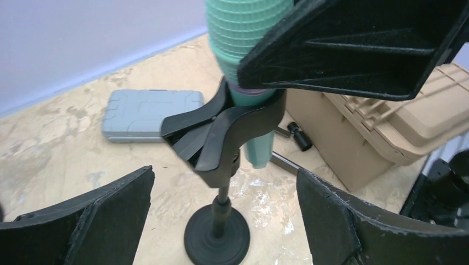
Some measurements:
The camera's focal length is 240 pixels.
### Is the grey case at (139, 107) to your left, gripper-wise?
yes

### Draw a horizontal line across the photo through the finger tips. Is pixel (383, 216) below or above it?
In the photo, pixel (383, 216) is below the finger tips.

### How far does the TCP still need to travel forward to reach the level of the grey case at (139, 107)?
Around 0.285 m to go.

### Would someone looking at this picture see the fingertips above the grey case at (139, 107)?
No.

